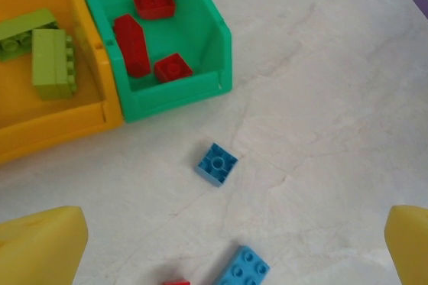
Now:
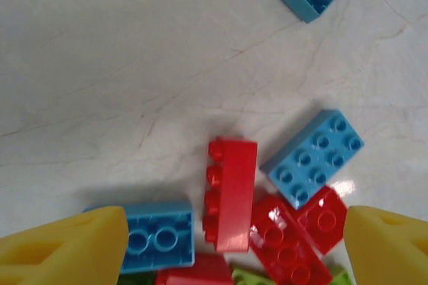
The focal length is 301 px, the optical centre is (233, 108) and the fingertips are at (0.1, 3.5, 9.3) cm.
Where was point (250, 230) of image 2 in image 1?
out of view
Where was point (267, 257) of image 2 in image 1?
out of view
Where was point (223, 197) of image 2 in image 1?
out of view
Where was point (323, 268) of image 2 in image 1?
out of view
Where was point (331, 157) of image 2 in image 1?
[246, 283]
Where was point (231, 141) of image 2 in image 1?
[171, 284]
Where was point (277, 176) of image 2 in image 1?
out of view
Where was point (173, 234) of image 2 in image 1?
out of view
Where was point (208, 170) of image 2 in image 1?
out of view
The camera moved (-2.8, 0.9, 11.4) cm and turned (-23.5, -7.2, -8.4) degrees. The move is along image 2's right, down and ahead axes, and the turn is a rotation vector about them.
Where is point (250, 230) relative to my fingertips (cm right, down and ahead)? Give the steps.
Match in image 1: out of view, so can't triangulate
Depth ≈ 17.1 cm
Right of the camera = (x - centre x) · depth / focal length = (250 - 233) · 17.1 / 301 = 1.0 cm
Down from the camera = (y - centre y) · depth / focal length = (230 - 108) · 17.1 / 301 = 6.9 cm
Offset = (right, down, depth) - fingertips = (1.0, 6.9, 17.1) - (0.1, 3.5, 9.3) = (0.9, 3.4, 7.8) cm
Is that point where the fingertips would close? no
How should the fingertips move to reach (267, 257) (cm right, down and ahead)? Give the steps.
Match in image 1: out of view, so can't triangulate
Depth ≈ 18.6 cm
Right of the camera = (x - centre x) · depth / focal length = (267 - 233) · 18.6 / 301 = 2.1 cm
Down from the camera = (y - centre y) · depth / focal length = (257 - 108) · 18.6 / 301 = 9.2 cm
Offset = (right, down, depth) - fingertips = (2.1, 9.2, 18.6) - (0.1, 3.5, 9.3) = (2.0, 5.7, 9.3) cm
Is that point where the fingertips would close? no
